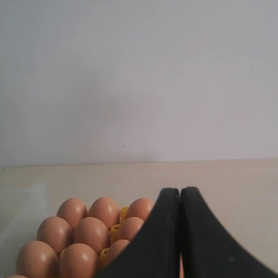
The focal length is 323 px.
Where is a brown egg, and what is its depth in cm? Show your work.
Pixel: (78, 262)
Edges: (59, 257), (96, 268)
Apparent span = sqrt((96 - 59)^2 + (268 - 257)^2) = 39 px
Actual span: about 4.2 cm
Distance from the camera = focal length * actual span / apparent span = 323 * 4.2 / 39 = 34.8 cm
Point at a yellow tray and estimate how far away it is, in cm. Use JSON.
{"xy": [115, 231], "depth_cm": 42.0}
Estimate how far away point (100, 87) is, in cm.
67.2
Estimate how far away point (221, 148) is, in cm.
72.0
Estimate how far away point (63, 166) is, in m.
0.727
